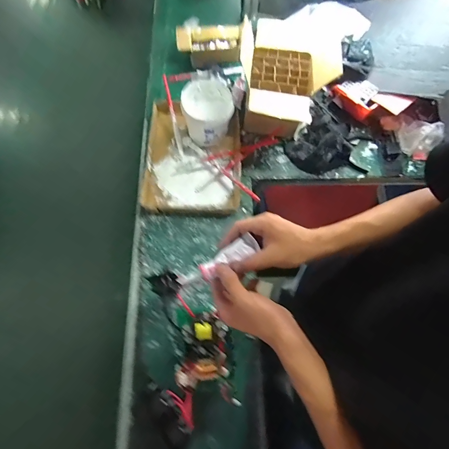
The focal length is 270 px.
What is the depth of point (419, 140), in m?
0.69
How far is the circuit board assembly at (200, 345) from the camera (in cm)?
56.8
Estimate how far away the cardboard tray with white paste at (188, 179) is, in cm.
71.5
